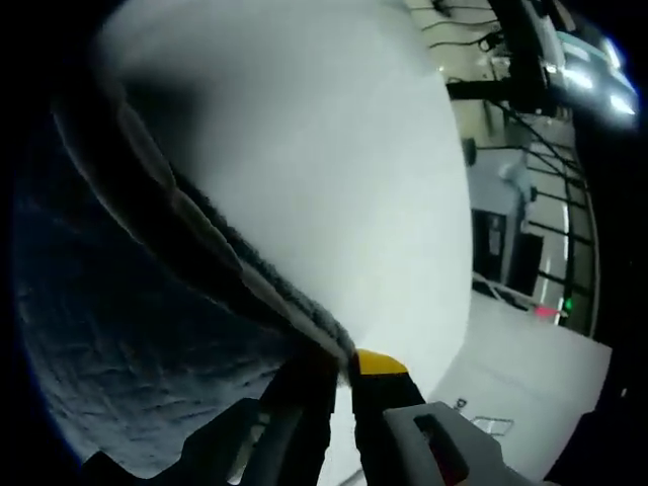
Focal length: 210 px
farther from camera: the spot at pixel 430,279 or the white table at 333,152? the spot at pixel 430,279
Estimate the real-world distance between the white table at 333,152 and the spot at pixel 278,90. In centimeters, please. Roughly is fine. about 5cm
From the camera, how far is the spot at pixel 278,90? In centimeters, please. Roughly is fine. about 8cm
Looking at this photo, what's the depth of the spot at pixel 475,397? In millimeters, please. about 1474mm
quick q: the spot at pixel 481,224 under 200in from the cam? yes
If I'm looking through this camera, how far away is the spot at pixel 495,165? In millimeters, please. about 1451mm
